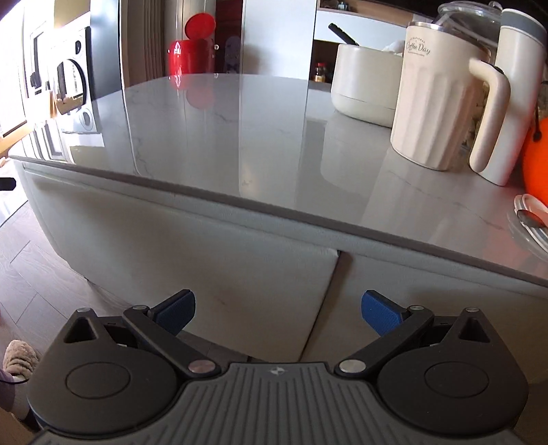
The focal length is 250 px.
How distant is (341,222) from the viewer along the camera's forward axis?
0.467ft

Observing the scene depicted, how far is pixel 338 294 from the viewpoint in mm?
178

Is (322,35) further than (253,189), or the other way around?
(322,35)

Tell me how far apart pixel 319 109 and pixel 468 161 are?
216 millimetres

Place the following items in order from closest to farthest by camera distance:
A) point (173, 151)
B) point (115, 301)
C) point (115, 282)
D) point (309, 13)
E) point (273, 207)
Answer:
point (273, 207) → point (173, 151) → point (115, 282) → point (115, 301) → point (309, 13)

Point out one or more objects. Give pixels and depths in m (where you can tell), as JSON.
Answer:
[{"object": "orange pumpkin bucket", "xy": [538, 161]}, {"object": "countertop", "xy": [240, 137], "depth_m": 0.225}, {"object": "cream ribbed mug", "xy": [432, 103], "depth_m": 0.171}, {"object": "fuzzy slipper", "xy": [19, 356]}, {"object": "white tumbler", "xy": [514, 68]}, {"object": "cream bowl", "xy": [363, 82], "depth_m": 0.267}]

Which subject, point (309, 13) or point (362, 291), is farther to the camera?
point (309, 13)

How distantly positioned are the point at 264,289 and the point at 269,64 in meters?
1.54

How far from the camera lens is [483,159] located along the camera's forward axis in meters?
0.15

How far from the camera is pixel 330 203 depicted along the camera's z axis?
0.507 feet

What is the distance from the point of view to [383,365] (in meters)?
0.06

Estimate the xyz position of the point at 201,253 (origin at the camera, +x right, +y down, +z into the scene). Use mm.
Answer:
(-58, 17, 190)

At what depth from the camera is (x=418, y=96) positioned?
0.18m

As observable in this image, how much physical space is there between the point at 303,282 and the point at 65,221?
0.31m

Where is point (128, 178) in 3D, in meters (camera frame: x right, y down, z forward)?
(-0.113, -0.040, 0.168)

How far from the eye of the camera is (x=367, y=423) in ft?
0.12

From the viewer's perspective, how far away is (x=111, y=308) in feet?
1.58

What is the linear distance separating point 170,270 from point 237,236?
0.319ft
